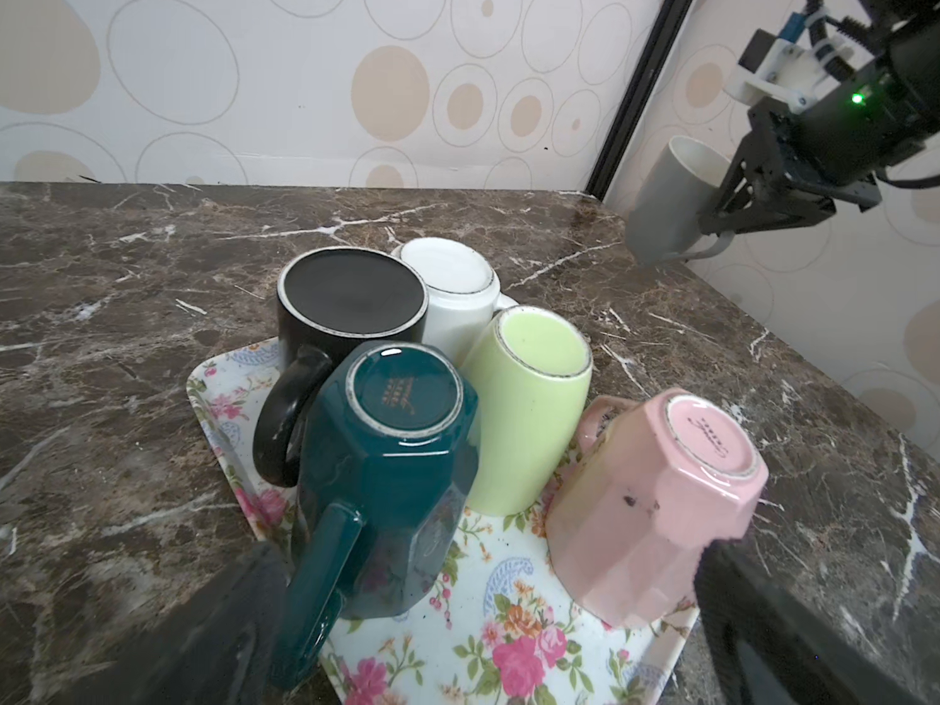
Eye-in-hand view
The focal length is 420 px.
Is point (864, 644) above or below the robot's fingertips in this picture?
Point (864, 644) appears below the robot's fingertips in the picture.
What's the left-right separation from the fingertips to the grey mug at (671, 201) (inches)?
Should be 6.8 inches to the right.
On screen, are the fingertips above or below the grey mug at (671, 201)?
In the picture, the fingertips are below the grey mug at (671, 201).
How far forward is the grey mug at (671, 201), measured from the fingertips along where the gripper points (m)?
The grey mug at (671, 201): 0.343 metres.
